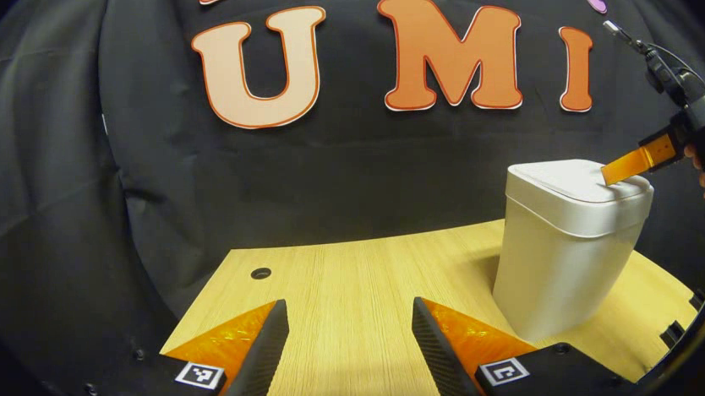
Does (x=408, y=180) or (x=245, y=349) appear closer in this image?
(x=245, y=349)

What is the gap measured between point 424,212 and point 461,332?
24.73 inches

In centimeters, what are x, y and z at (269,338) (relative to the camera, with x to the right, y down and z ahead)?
(-3.8, 7.5, 10.7)

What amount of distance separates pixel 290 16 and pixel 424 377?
0.819m

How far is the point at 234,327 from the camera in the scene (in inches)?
4.24

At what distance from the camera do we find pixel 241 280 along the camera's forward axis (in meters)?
0.623

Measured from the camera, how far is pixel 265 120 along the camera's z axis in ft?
1.853

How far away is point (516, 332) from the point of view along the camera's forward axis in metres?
0.378

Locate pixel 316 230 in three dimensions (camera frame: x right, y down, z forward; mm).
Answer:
(-98, 103, 729)

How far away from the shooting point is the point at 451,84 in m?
0.541

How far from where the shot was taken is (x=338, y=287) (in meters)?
0.591

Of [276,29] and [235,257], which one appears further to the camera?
[235,257]

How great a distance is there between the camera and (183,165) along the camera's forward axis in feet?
1.853

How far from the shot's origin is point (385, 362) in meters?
0.380

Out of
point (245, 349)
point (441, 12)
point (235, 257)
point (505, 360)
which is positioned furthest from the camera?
point (235, 257)

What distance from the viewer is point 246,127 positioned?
572 millimetres

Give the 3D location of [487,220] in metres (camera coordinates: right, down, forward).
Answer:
(0.399, 0.080, 0.729)

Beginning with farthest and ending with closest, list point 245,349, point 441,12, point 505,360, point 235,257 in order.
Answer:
point 235,257, point 441,12, point 245,349, point 505,360

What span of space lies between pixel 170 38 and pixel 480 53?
0.737m

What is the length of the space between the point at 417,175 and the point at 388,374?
0.508 metres

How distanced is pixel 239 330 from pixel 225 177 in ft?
2.019

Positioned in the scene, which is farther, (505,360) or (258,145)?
(258,145)

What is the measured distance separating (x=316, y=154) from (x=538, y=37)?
696 mm
